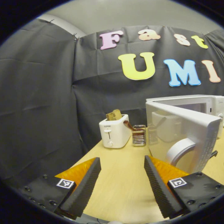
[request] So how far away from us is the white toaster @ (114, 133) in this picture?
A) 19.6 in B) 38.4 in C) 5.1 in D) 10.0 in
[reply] A
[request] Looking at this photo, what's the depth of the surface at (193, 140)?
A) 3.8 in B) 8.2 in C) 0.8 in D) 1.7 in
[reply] A
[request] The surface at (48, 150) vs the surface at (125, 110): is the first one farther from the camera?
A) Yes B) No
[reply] B
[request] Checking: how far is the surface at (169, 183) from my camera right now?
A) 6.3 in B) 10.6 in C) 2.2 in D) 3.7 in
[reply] C
